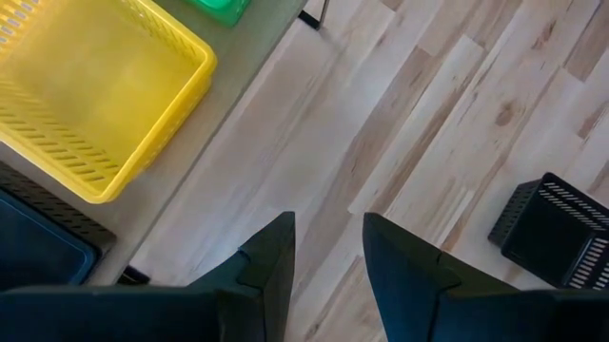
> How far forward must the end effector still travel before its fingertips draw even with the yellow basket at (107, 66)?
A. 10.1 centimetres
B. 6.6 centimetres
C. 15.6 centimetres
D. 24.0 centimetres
C
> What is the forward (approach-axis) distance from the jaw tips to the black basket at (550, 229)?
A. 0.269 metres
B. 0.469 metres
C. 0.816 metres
A
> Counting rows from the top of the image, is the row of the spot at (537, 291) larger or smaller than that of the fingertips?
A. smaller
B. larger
B
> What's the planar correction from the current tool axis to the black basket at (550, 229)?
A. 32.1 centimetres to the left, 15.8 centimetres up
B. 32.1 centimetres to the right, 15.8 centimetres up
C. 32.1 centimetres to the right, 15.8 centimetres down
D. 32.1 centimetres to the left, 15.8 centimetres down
C
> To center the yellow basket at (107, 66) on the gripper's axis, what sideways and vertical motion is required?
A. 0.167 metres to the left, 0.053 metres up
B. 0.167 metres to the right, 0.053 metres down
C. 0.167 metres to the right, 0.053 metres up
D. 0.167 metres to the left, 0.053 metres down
A
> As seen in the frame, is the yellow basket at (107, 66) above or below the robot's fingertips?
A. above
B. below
A
